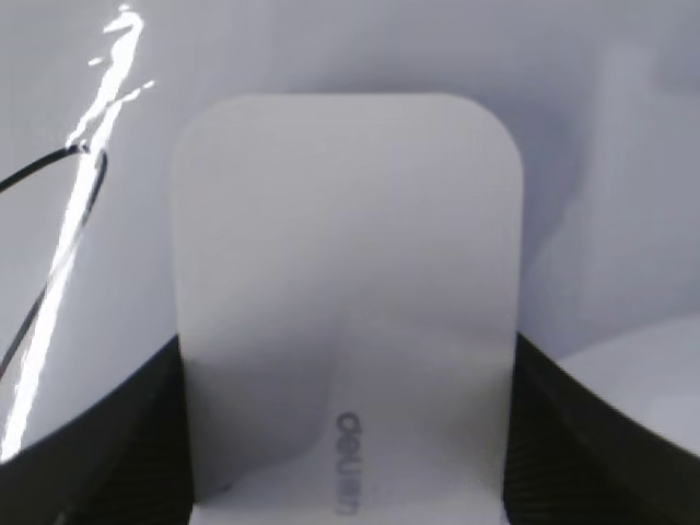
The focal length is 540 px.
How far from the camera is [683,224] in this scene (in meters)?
0.122

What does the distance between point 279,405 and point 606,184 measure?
0.086 meters

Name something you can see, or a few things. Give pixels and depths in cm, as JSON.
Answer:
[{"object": "eraser", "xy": [347, 273], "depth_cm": 9.5}, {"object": "black stroke", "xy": [46, 163], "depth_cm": 14.5}]

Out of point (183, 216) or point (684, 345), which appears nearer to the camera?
point (183, 216)

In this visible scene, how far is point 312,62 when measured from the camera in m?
0.125

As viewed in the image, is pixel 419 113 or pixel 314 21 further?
pixel 314 21

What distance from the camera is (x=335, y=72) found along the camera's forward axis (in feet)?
0.410

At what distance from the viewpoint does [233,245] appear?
0.095 metres

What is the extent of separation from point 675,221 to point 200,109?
0.114 m

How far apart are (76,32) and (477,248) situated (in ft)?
0.364

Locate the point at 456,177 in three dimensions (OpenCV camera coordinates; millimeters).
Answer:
(18, -11, 92)

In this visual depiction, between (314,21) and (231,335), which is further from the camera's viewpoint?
(314,21)

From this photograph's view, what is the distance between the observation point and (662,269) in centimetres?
12.5

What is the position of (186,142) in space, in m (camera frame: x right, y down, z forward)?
(-0.028, -0.017, 0.092)

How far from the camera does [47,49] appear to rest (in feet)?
0.444

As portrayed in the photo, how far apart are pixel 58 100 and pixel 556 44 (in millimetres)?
121

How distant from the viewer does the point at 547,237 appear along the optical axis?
12.8 centimetres

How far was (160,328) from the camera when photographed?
154 mm
